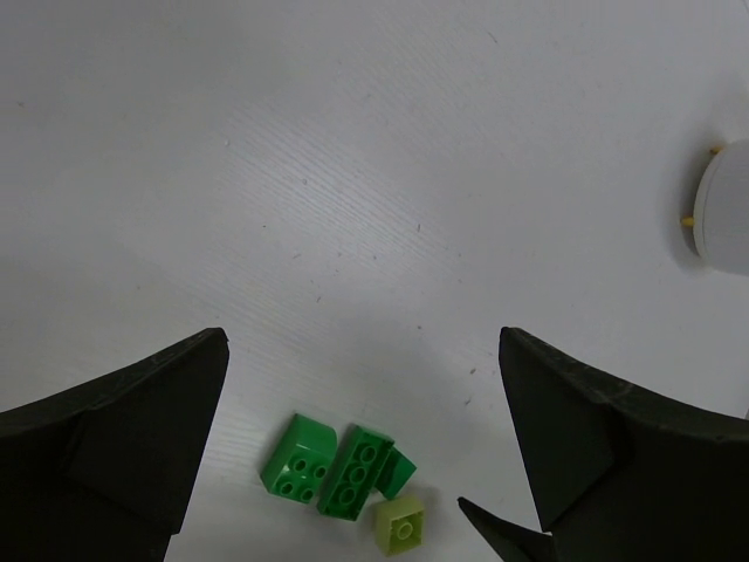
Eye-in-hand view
Relative to where the hand is now, is the lego @ x=295, y=471 left or right?
left

In the approach direction, what's the distance between the fingertips and the lego @ x=295, y=471, in millimeters? Just the number.
8

